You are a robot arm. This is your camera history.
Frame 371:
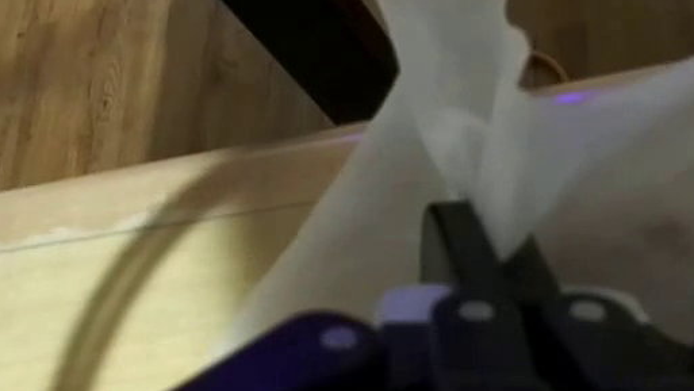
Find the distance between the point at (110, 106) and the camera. 1433 millimetres
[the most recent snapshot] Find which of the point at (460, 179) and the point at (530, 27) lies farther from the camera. the point at (530, 27)
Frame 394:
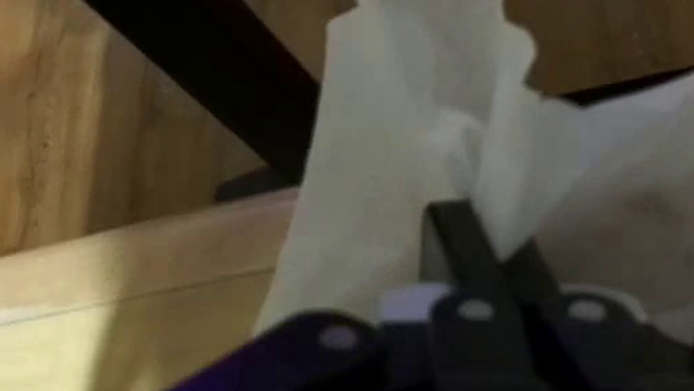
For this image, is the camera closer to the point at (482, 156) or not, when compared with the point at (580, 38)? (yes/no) yes
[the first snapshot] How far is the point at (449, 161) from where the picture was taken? 166 millimetres
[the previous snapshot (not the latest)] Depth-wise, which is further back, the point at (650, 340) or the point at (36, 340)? the point at (36, 340)
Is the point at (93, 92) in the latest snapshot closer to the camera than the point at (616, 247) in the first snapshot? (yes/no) no
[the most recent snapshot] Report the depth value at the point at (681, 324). 164 millimetres
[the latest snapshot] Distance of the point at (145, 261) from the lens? 224 millimetres
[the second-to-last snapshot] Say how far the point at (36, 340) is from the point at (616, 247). 132 millimetres
